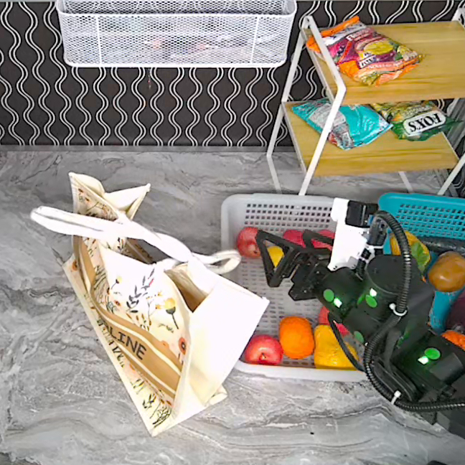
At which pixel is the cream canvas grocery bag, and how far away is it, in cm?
(171, 340), 74.6 cm
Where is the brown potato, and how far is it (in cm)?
(448, 272), 96.6 cm
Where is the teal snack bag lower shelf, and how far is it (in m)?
(351, 126), 1.018 m
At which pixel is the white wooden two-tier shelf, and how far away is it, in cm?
(357, 115), 101.7 cm
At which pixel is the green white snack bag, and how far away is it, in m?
(412, 121), 1.017 m
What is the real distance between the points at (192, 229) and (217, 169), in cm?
18.7
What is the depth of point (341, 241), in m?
0.67
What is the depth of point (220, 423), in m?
0.85
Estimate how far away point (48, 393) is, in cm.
88.2
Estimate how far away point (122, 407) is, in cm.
86.9
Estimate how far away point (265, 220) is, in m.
1.04
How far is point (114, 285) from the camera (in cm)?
72.7
